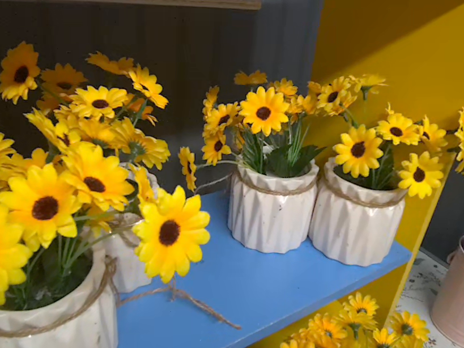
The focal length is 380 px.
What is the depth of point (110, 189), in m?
0.191
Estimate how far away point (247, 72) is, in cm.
60.4
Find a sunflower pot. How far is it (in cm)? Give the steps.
Position in the image: (357, 215)
Opposite edges: (315, 203), (395, 231)
Apparent size = sqrt((395 - 315)^2 + (231 - 203)^2) = 85 px
True size ≈ 8.2 cm
Depth = focal length * true size / apparent size = 380 * 8.2 / 85 = 36.7 cm
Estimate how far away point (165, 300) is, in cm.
32.8
